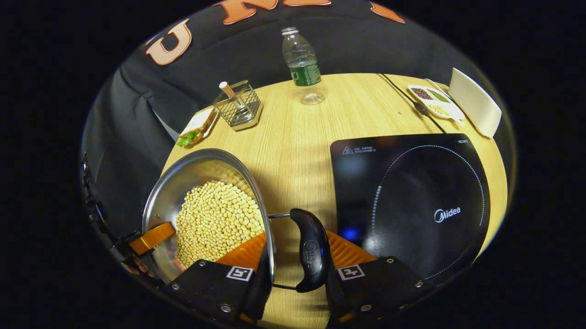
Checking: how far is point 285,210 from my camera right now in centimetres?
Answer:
About 19.6 cm
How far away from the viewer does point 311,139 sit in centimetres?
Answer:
About 24.9 cm
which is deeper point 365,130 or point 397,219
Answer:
Point 365,130
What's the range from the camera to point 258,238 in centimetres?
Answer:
About 12.2 cm
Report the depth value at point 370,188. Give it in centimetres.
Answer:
About 13.6 cm
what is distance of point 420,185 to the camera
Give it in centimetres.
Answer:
About 11.8 cm
